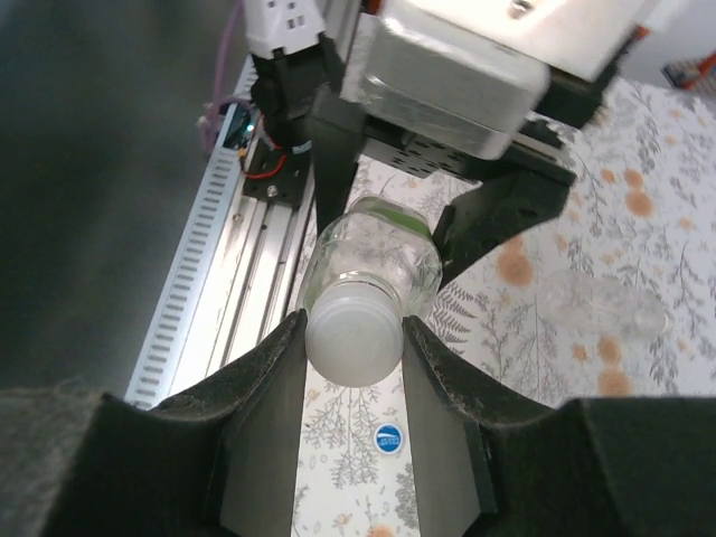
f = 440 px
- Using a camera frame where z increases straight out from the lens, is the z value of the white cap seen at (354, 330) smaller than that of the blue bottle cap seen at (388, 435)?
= yes
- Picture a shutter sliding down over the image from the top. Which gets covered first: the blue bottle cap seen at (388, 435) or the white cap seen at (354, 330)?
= the white cap
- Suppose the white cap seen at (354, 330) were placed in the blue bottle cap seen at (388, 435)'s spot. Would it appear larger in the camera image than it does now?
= no
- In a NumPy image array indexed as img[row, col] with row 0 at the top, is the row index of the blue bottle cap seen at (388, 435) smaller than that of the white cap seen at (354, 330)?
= no
